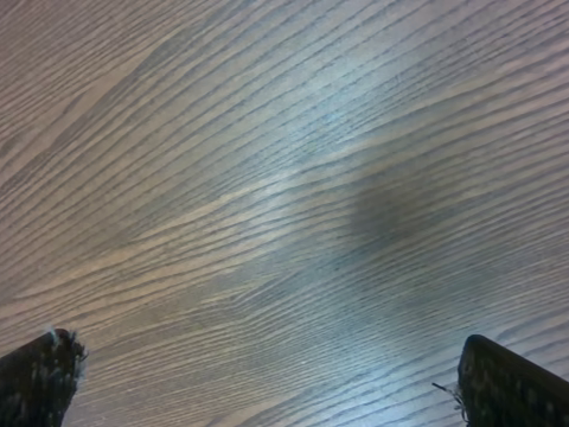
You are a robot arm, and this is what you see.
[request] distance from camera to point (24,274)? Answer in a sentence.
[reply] Point (24,274) has a depth from the camera of 33.2cm.
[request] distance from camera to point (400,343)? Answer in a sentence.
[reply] Point (400,343) has a depth from the camera of 28.2cm.
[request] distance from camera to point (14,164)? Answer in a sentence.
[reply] Point (14,164) has a depth from the camera of 31.5cm.
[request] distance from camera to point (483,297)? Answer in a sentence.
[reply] Point (483,297) has a depth from the camera of 26.6cm.
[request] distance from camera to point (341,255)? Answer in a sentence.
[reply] Point (341,255) has a depth from the camera of 27.9cm.
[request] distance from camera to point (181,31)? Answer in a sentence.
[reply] Point (181,31) has a depth from the camera of 27.3cm.
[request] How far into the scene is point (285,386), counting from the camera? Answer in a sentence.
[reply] Measured from the camera, point (285,386) is 30.4cm away.
